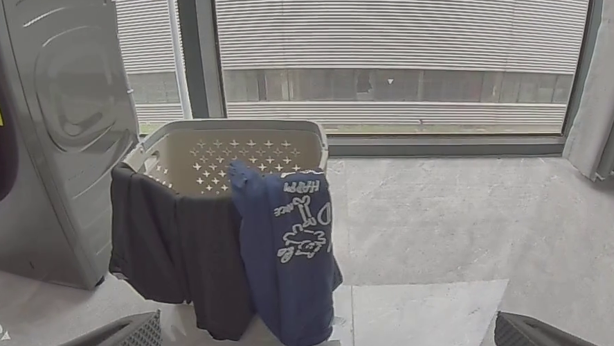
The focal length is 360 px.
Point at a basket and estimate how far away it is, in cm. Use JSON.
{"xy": [190, 156], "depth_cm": 82.9}
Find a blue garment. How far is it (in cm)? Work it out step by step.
Pixel: (292, 270)
Edges: (242, 258), (332, 246)
Span in the image = √((332 - 242)² + (258 - 246)²) = 91 px
Physical span ≈ 15.0 cm
Depth = focal length · physical span / span in the image = 360 · 15.0 / 91 = 59.3 cm
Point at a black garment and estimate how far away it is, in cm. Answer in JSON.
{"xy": [172, 245], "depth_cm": 59.5}
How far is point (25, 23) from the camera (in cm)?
53.6
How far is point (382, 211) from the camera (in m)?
1.06
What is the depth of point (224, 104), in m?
1.37
